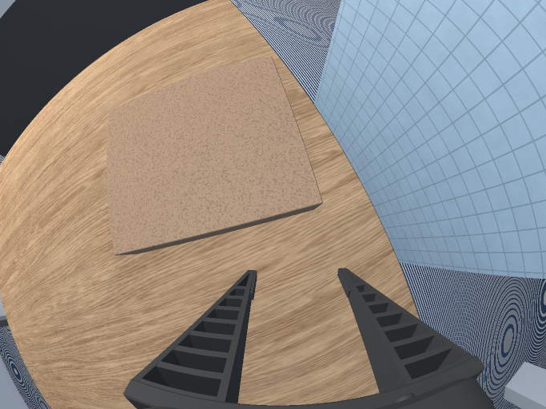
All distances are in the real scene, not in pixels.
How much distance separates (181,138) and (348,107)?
2.450ft

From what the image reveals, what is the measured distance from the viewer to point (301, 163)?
0.667ft

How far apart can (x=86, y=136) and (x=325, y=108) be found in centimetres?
94.3

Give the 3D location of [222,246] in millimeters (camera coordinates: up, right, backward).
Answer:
(-47, -57, -240)

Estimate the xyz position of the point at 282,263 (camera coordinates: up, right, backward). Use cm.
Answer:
(-6.5, 1.0, -23.7)

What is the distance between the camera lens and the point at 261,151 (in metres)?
0.205

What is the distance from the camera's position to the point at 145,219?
0.197 metres

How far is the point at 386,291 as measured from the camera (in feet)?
0.750

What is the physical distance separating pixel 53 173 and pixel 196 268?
0.344m

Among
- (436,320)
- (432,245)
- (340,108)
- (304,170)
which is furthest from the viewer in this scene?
(436,320)

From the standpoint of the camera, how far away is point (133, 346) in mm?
219

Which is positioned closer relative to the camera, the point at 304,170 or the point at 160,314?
the point at 304,170

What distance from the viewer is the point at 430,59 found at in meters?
0.321

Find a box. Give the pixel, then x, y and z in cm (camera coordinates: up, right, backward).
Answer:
(205, 159), at (4.4, -6.6, -20.5)

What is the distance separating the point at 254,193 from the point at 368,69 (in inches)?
23.94

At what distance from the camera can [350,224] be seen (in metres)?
0.242

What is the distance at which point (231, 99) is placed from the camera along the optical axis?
0.215 m

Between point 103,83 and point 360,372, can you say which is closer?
point 360,372
